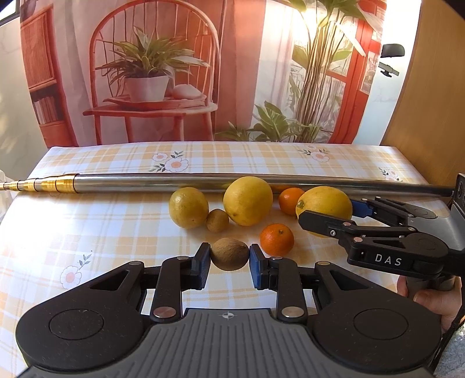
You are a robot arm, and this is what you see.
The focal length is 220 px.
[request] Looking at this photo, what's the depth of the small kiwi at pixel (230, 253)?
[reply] 133 mm
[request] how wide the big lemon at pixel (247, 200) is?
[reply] 58 mm
